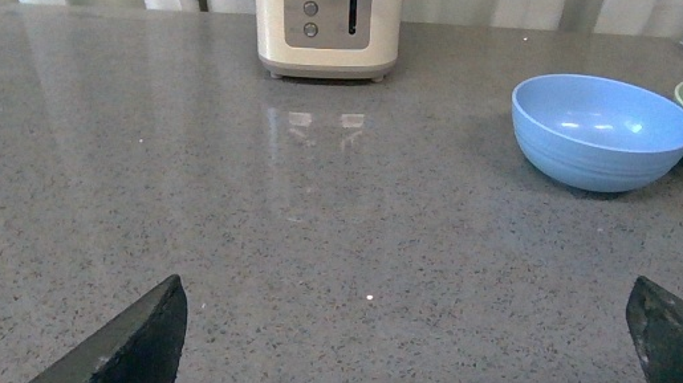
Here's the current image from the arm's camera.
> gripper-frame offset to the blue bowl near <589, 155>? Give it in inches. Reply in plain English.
In gripper coordinates, the offset from the fingertips to the blue bowl near <589, 155> is 6.1in to the right, 3.8in down and 9.7in forward.
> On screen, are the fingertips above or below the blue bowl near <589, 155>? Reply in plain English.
In the image, the fingertips are below the blue bowl near <589, 155>.
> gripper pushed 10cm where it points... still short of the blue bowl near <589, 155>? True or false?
True
